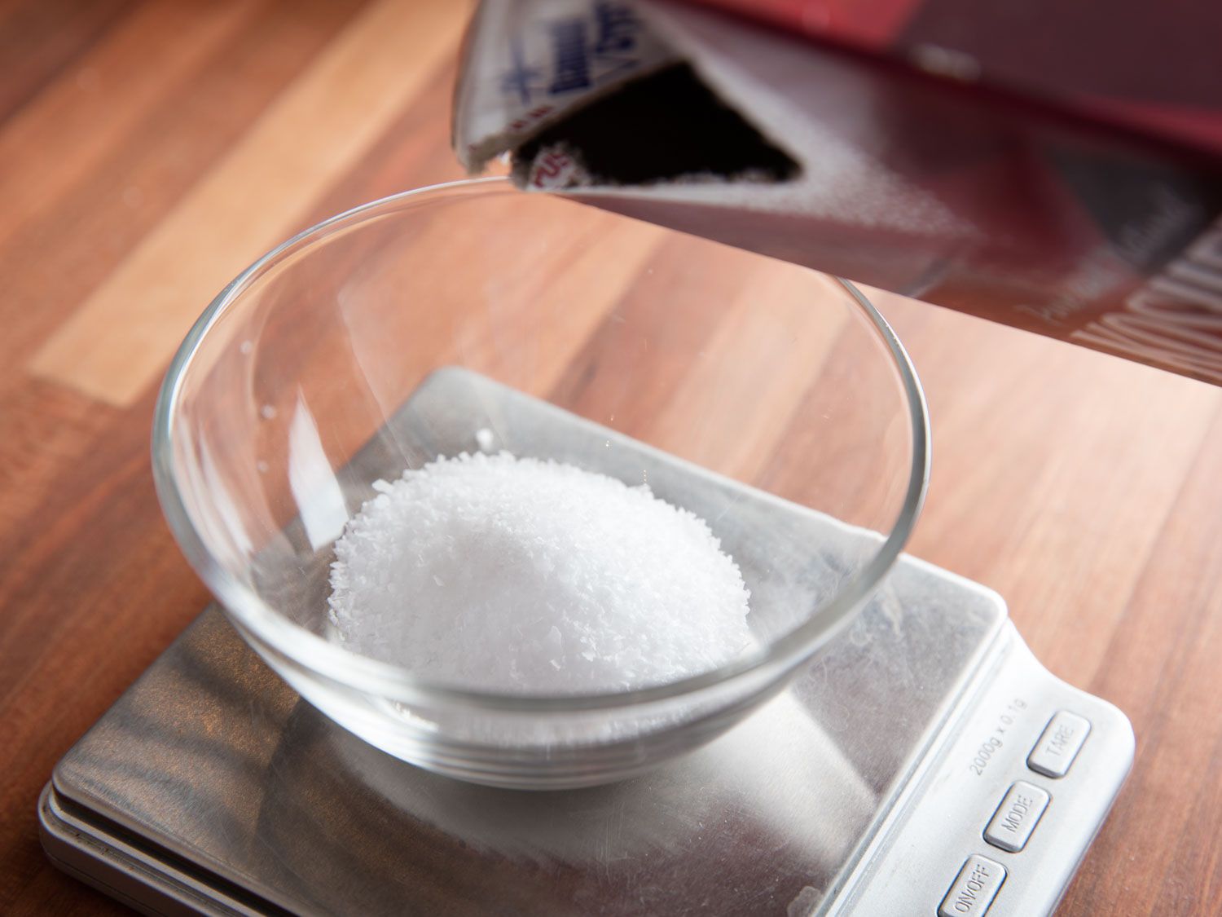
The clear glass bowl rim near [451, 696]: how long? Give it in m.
I'd guess 0.102 meters.
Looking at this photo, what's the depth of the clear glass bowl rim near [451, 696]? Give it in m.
The depth is 0.249 meters.
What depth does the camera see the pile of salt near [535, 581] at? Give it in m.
Maybe 0.295 meters.
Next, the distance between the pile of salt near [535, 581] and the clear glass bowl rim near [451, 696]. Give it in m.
They're about 0.048 meters apart.
